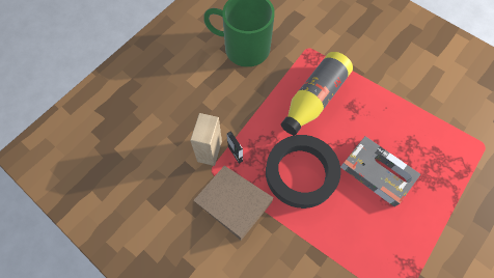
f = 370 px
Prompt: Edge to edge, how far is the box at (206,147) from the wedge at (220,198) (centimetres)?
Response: Approx. 1 centimeter

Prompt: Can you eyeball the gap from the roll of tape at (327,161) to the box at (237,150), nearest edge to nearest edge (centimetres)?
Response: Approx. 4 centimeters

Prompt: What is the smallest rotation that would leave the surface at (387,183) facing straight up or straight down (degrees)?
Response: Approx. 0 degrees

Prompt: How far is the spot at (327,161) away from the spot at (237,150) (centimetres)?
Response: Approx. 14 centimeters

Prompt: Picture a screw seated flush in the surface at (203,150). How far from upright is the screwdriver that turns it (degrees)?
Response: Approx. 90 degrees

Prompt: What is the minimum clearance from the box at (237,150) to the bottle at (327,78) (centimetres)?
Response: Approx. 8 centimeters

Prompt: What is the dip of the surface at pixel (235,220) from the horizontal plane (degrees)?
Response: Approx. 18 degrees

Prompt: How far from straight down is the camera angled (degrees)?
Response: Approx. 23 degrees

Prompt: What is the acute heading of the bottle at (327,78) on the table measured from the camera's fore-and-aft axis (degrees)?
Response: Approx. 35 degrees

